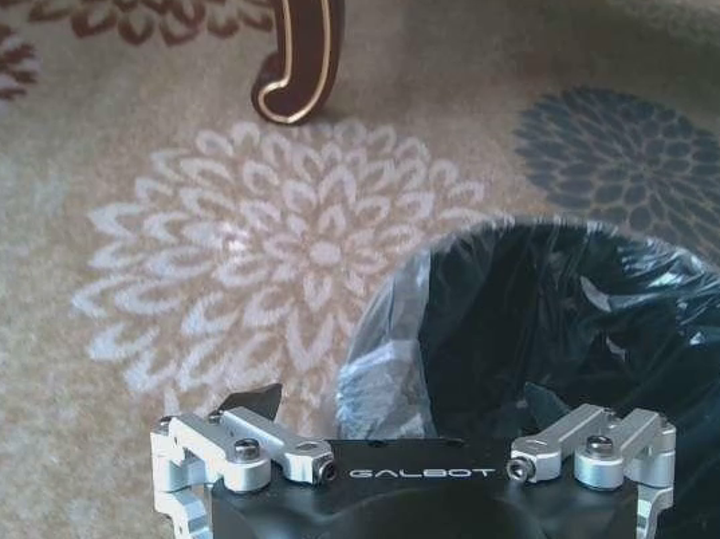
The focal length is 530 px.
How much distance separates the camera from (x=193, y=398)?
0.432 metres

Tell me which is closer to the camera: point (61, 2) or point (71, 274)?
point (71, 274)

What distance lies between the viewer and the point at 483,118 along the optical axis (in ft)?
2.372

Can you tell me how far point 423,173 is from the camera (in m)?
0.636

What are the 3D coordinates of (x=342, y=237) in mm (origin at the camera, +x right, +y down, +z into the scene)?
(-18, -33, 558)

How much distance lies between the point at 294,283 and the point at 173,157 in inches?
8.25

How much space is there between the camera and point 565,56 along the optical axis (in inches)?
33.91

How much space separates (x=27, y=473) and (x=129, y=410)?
0.250ft

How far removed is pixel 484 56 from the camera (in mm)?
819

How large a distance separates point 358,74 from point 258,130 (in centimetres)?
19.0

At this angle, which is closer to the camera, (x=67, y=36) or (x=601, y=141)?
(x=67, y=36)

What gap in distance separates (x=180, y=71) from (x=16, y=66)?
183 mm

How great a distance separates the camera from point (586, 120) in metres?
0.762

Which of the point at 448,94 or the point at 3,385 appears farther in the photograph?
the point at 448,94

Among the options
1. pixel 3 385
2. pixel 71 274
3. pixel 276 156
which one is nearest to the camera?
pixel 3 385

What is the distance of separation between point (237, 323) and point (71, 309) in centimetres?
14.1

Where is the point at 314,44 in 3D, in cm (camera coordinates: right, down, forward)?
(-4.8, -23.9, 56.3)

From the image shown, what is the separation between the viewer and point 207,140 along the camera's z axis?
61.1 cm

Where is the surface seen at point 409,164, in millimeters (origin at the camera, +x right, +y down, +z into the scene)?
(61, -128, 642)

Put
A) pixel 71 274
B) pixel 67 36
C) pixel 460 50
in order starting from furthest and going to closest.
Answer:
pixel 460 50, pixel 67 36, pixel 71 274

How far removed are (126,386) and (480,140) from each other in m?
0.511

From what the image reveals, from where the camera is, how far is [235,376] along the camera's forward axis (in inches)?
17.69

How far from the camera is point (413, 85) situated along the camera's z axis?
0.743 meters
